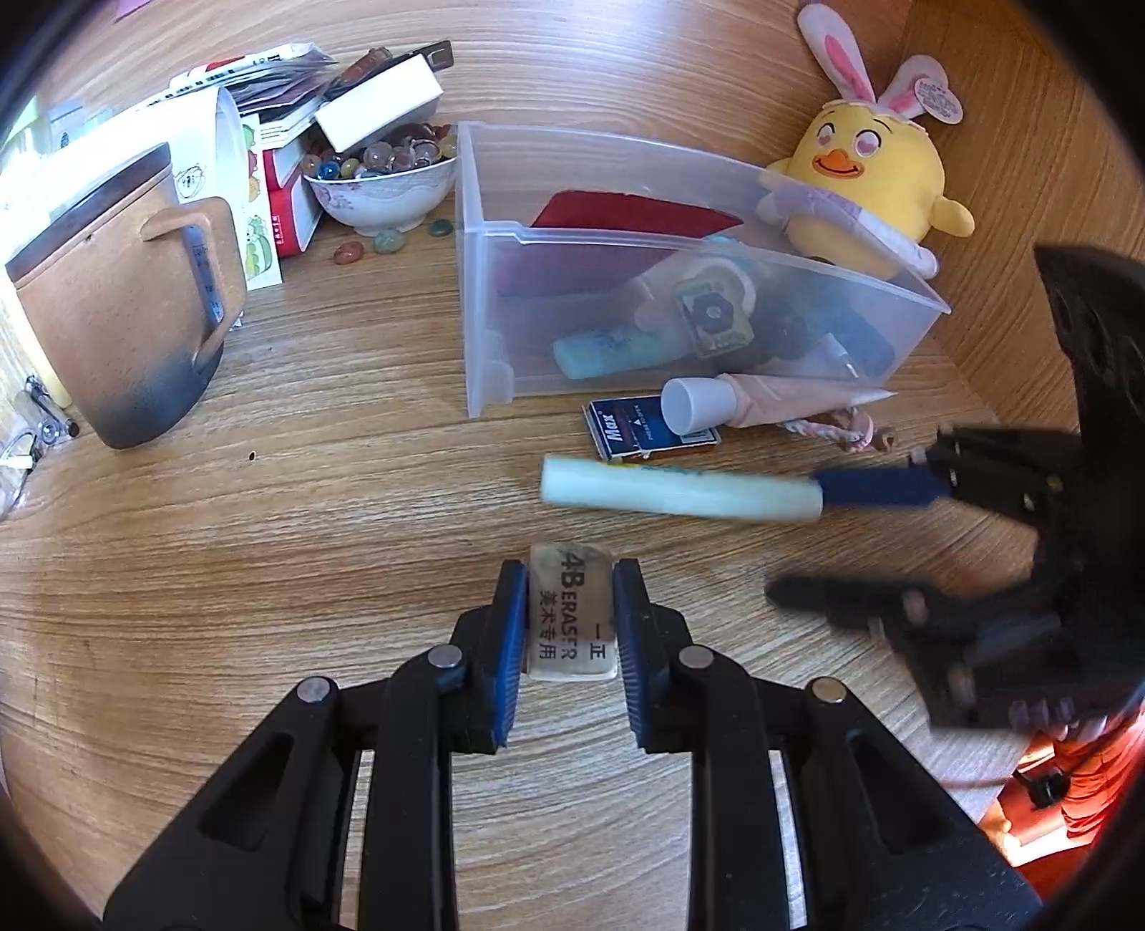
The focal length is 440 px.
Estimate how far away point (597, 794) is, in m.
0.095
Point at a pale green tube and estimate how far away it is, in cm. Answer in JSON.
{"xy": [679, 495], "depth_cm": 14.4}
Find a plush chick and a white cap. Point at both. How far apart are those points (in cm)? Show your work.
Plush chick: pixel (873, 185), depth ≈ 22.6 cm
White cap: pixel (698, 406), depth ≈ 15.1 cm
Difference in the image plane ≈ 26.7 cm
Depth difference = 22.6 - 15.1 = 7.5 cm
Distance = √(difference in the image plane² + depth difference²) = √(26.7² + 7.5²) = 27.7 cm
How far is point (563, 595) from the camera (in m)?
0.117
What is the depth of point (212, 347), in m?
0.132
